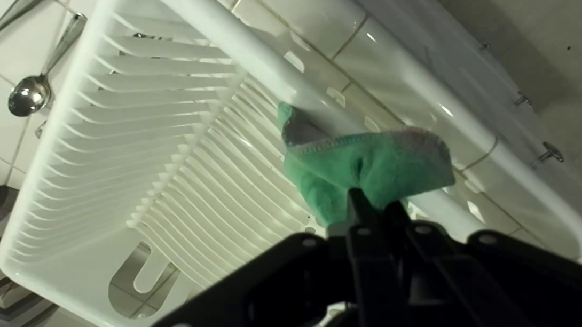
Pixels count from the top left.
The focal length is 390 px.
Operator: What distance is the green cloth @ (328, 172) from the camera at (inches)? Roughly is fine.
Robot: 7
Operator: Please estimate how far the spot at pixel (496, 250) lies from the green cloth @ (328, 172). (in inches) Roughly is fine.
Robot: 3
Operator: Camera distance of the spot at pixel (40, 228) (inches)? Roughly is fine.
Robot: 13
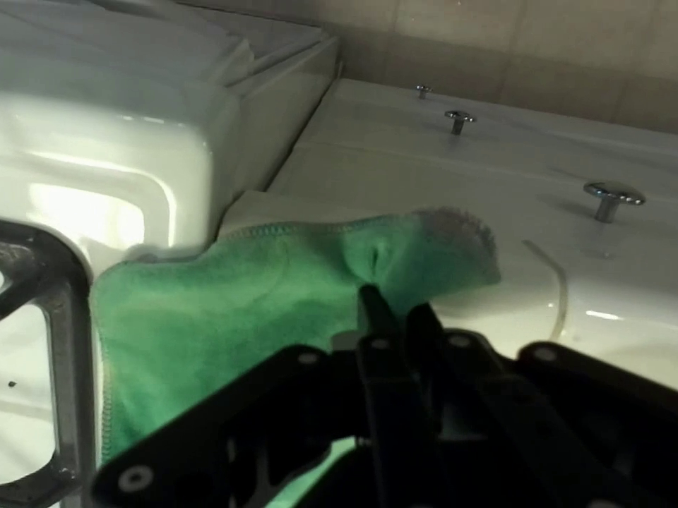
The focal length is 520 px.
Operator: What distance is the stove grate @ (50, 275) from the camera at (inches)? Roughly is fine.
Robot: 7
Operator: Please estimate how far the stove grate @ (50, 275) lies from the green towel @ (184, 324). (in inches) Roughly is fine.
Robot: 2
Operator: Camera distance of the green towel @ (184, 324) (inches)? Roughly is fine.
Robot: 7
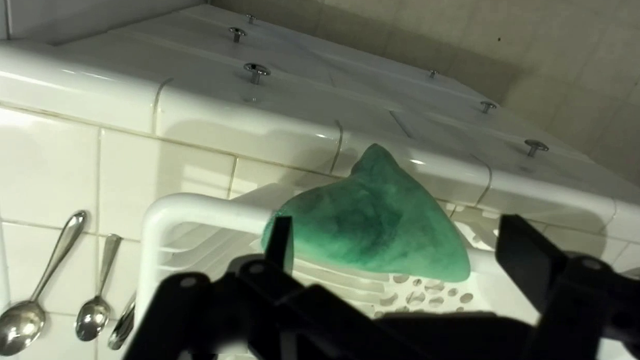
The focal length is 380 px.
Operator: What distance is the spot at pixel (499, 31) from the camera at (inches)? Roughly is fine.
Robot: 48
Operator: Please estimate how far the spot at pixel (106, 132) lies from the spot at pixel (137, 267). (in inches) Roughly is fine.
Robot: 6
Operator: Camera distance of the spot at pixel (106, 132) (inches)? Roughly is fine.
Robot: 13
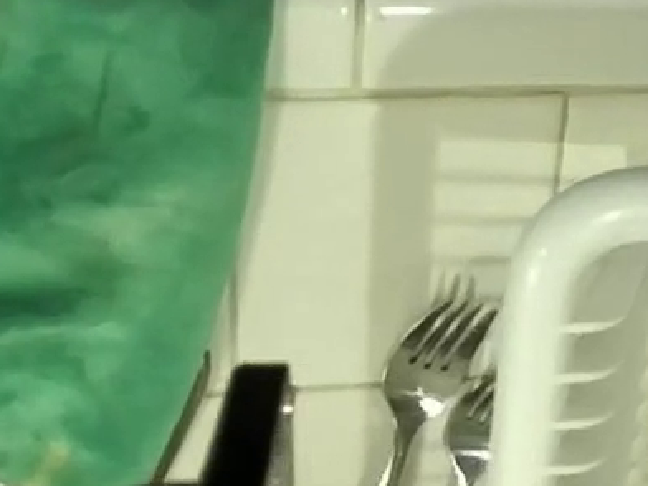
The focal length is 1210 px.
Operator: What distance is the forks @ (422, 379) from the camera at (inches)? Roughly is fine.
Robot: 17
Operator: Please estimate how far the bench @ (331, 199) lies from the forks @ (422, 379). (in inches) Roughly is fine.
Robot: 3
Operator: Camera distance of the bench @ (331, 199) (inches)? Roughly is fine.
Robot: 16
